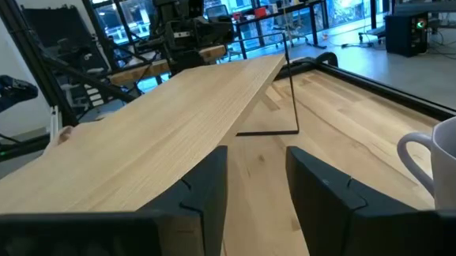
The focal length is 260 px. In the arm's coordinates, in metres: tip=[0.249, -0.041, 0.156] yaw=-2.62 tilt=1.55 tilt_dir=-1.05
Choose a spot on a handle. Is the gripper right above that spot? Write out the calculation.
Handle: at (418, 137)
Spot straight below the gripper: below the picture
Gap right in the picture ≈ 0.139 m
Gap up in the picture ≈ 0.115 m
Picture right, in the arm's axes = (cos(yaw), sin(yaw)) = (cos(-2.62), sin(-2.62)) = (-0.867, -0.498)
Picture up, in the arm's axes = (-sin(yaw), cos(yaw)) = (0.498, -0.867)
Move = gap right × picture right + gap up × picture up = 0.139 × (-0.867, -0.498) + 0.115 × (0.498, -0.867) = (-0.063, -0.169) m
Target = tip + move = (0.249, -0.041) + (-0.063, -0.169) = (0.186, -0.210) m
Length of the move = √((-0.063)² + (-0.169)²) = 0.180 m
Lined up (within 0.02 m)? 0.180 ≥ 0.02, so no
